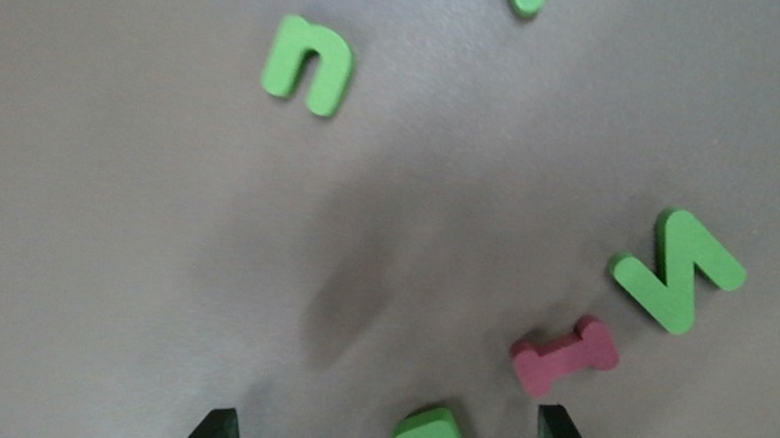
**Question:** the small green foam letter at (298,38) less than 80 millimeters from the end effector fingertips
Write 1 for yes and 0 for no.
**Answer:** 0

